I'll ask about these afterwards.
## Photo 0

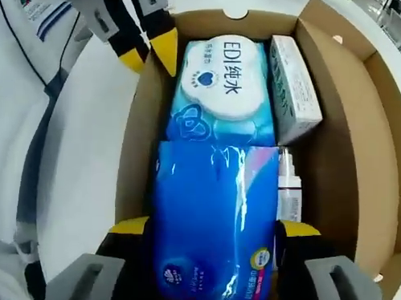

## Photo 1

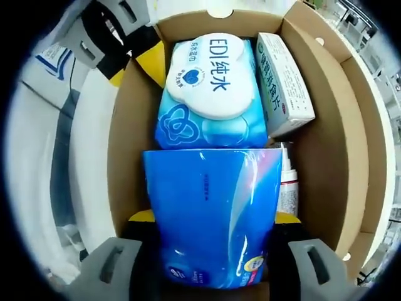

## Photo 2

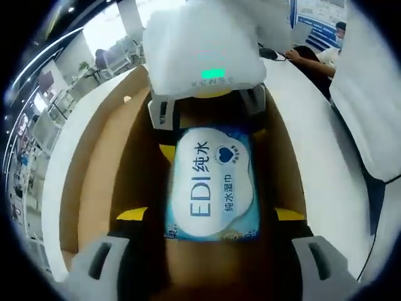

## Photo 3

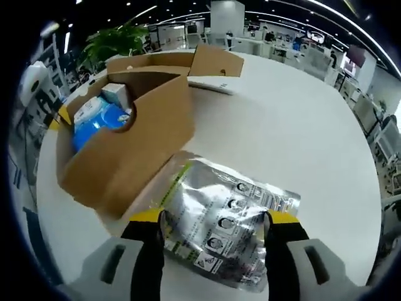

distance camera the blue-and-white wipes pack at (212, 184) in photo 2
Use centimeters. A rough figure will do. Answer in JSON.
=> {"value_cm": 12}
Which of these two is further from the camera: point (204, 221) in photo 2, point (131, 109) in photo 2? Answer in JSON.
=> {"value": "point (131, 109) in photo 2"}
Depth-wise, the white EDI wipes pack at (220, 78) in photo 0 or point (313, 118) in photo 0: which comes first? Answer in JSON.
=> {"value": "point (313, 118) in photo 0"}
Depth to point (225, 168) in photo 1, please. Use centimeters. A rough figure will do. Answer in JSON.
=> {"value_cm": 7}
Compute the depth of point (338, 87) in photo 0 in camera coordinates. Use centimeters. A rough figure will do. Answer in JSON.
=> {"value_cm": 9}
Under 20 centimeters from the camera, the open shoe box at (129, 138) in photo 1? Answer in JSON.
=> {"value": true}
